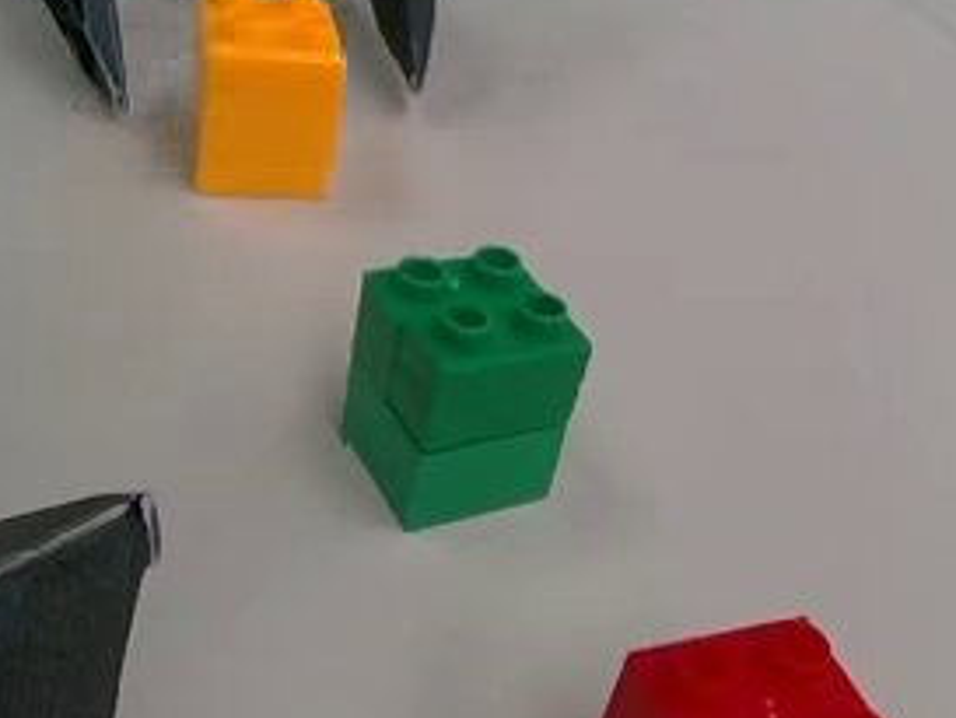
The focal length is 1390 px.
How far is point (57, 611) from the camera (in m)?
0.08
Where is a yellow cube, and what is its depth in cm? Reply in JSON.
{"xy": [271, 50], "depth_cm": 29.4}
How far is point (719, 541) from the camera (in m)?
0.27
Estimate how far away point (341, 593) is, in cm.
23.5
